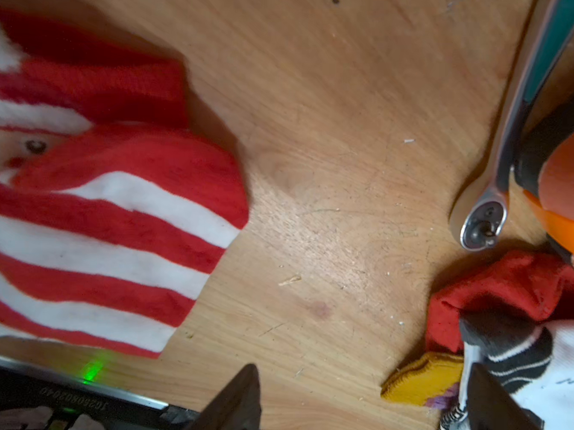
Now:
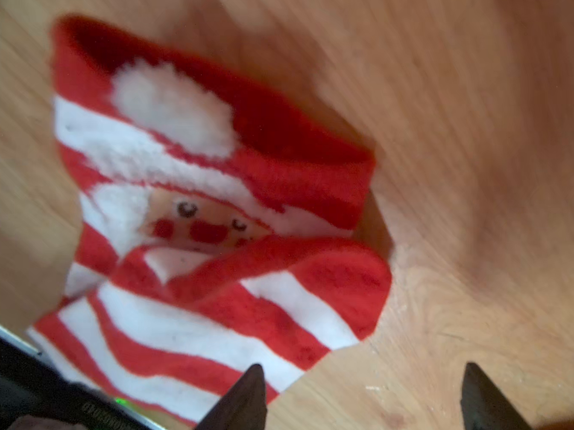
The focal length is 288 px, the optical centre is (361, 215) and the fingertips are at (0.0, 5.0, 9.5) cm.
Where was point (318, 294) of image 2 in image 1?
[181, 194]
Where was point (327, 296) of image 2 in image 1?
[190, 194]
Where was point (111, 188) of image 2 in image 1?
out of view
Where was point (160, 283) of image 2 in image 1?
[22, 201]
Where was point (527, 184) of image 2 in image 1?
[310, 54]
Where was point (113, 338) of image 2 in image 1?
[6, 268]
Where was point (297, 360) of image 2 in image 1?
[197, 265]
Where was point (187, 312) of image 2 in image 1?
[67, 232]
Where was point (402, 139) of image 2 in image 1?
[195, 42]
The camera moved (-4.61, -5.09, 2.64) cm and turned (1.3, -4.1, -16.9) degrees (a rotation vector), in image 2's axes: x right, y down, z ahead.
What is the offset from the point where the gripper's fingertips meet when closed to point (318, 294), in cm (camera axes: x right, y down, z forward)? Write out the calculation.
Match in image 1: (181, 194)
Lens distortion: small
Without the rotation = (181, 194) rotated by (-1.3, 4.1, 16.9) degrees = (221, 155)
Shift in y = 155 - 294 = -139 px
Pixels from centre = 155 - 215 = -60 px
Depth = (focal length * move down - pixels from centre * move ahead) / shift = (288 * (-5.09) - (-60) * 2.64) / (-139) = (-1465.92 - (-158.4)) / (-139) = -1307.52 / (-139) = 9.4 cm
Right of the camera: about -1.4 cm
Down from the camera: about 2.4 cm
From the fingertips = (right, down, depth) - fingertips = (-1.4, 2.4, 9.4) - (0.0, 5.0, 9.5) = (-1.4, -2.6, -0.1) cm
Is that point where the fingertips would close? no
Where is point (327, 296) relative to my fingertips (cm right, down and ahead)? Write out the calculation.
Match in image 1: (190, 194)
Lens distortion: small
Without the rotation = (190, 194) rotated by (-1.3, 4.1, 16.9) degrees = (229, 157)
Shift in y = 157 - 296 = -139 px
Pixels from centre = 157 - 215 = -58 px
Depth = (focal length * move down - pixels from centre * move ahead) / shift = (288 * (-5.09) - (-58) * 2.64) / (-139) = (-1465.92 - (-153.12)) / (-139) = -1312.8 / (-139) = 9.4 cm
Right of the camera: about -1.1 cm
Down from the camera: about 2.5 cm
From the fingertips = (right, down, depth) - fingertips = (-1.1, 2.5, 9.4) - (0.0, 5.0, 9.5) = (-1.1, -2.5, -0.1) cm
Is that point where the fingertips would close? no
